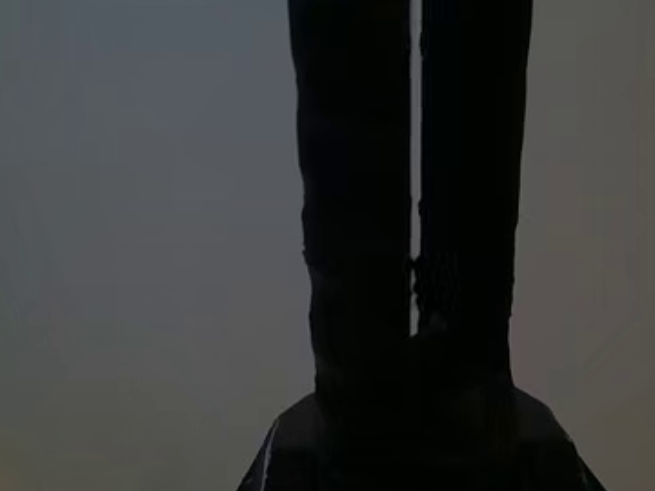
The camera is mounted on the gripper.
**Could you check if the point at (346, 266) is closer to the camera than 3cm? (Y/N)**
N

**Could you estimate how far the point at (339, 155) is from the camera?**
approx. 6.5cm

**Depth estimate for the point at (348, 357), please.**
approx. 7.1cm

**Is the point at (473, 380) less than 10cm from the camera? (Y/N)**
Y

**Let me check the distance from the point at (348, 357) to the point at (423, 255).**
approx. 1.3cm

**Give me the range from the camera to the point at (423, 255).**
approx. 6.7cm

